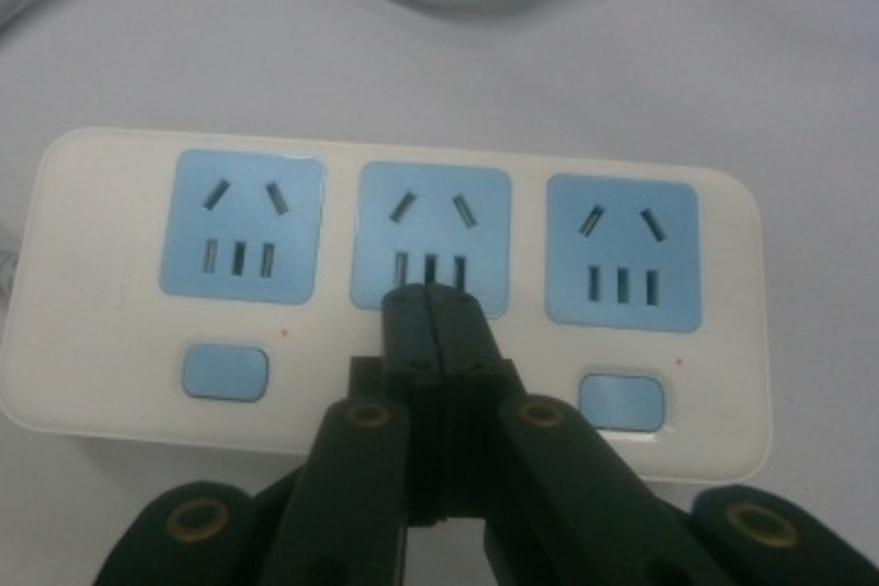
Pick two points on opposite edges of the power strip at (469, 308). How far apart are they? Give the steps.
Real span ≈ 16.4 cm
Edges: (17, 275), (763, 330)
Span in pixels = √((763 - 17)² + (330 - 275)²) = 748 px
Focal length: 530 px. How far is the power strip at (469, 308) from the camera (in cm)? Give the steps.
Distance = focal length × real span / span in pixels = 530 × 16.4 / 748 = 11.6 cm
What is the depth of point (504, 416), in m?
0.070
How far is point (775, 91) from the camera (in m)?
0.158
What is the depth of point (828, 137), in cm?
15.5
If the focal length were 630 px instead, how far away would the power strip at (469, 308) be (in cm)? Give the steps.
Distance = focal length × real span / span in pixels = 630 × 16.4 / 748 = 13.8 cm
